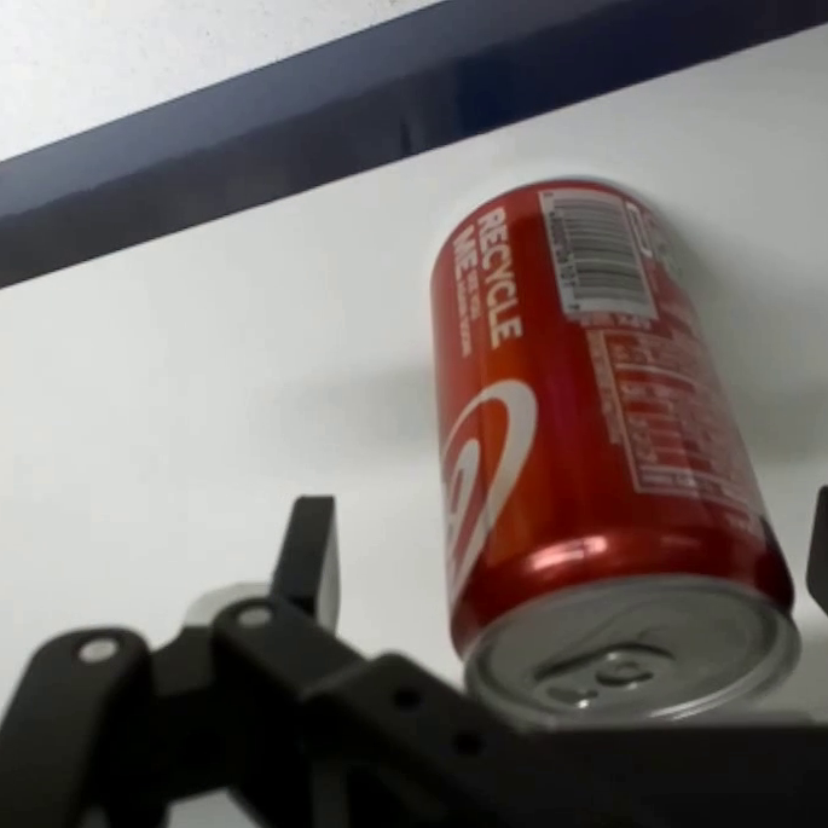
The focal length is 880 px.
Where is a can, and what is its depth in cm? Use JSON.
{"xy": [618, 566], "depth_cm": 12.6}
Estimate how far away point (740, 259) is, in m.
0.208
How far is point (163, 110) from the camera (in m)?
0.240
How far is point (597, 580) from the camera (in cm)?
12.7
